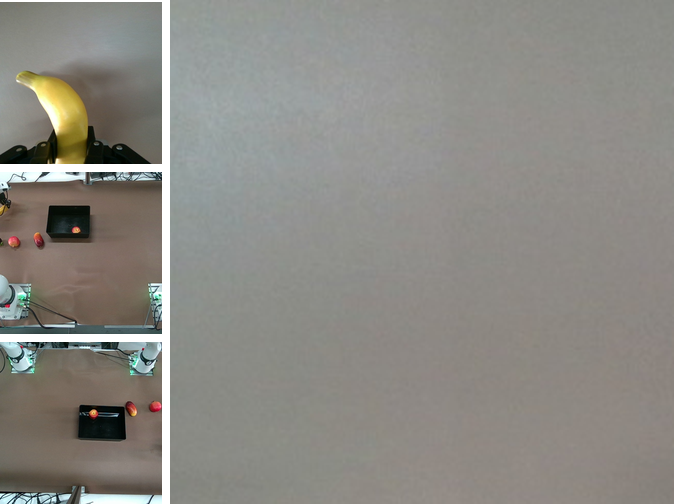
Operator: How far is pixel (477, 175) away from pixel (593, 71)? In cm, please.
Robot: 10.4 cm
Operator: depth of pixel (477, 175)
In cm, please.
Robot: 55.3 cm
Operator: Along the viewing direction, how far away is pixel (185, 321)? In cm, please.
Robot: 59.5 cm
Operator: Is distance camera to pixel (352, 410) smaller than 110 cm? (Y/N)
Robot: Y
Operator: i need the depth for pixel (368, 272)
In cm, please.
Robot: 57.0 cm
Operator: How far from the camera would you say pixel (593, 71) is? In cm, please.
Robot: 53.5 cm
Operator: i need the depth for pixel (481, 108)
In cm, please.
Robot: 54.9 cm
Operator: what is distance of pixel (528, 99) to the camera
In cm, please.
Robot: 54.4 cm
